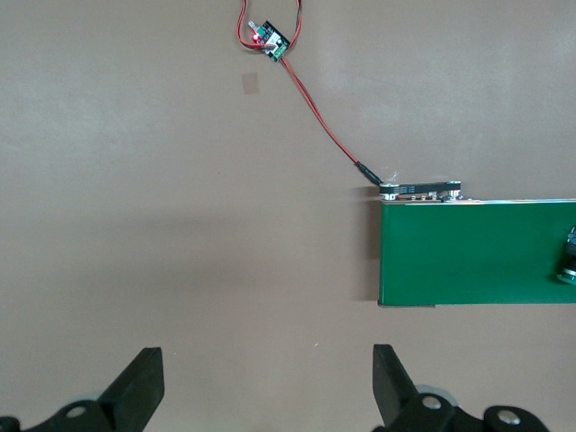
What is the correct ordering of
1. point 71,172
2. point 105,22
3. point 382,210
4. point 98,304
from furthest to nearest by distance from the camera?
1. point 98,304
2. point 71,172
3. point 105,22
4. point 382,210

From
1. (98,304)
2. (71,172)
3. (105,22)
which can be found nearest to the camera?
(105,22)

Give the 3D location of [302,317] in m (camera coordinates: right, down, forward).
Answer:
(0.024, 0.171, 0.600)

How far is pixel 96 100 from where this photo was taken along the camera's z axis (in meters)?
0.553

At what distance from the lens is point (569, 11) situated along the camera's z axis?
0.499 metres

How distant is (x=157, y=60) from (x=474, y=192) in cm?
52.4

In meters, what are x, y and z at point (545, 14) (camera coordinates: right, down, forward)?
(0.365, -0.286, 0.500)

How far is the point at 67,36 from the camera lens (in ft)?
1.765

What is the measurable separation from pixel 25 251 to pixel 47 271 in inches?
1.92

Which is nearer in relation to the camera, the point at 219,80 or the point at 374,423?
the point at 219,80

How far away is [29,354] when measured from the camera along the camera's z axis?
637 mm

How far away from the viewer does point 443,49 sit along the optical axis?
1.689 ft

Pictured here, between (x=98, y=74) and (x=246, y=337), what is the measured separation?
48.2 centimetres

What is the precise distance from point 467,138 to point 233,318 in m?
0.473

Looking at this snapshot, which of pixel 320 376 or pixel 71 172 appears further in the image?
pixel 320 376

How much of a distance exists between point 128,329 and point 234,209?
287mm

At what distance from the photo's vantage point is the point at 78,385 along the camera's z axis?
0.644 meters

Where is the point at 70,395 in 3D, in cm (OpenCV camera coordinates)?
(-39.8, 32.9, 64.9)

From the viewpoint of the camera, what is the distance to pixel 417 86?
0.526 meters

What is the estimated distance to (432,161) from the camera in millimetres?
544

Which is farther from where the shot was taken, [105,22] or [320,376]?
[320,376]

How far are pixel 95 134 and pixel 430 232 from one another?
0.529m

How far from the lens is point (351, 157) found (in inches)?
21.53
